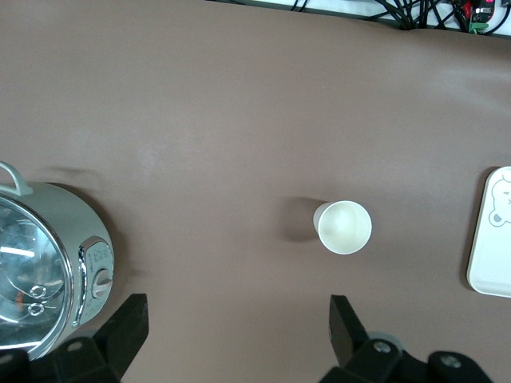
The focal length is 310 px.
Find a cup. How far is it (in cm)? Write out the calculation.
Pixel: (343, 225)
Edges: (317, 231), (371, 224)
Size in the image = sqrt((371 - 317)**2 + (231 - 224)**2) = 54 px
Real size ~ 7.8 cm
Distance = focal length * real size / size in the image = 310 * 7.8 / 54 = 44.8 cm
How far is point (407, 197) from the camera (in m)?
0.52
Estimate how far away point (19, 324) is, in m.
0.46
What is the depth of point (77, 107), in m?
0.50
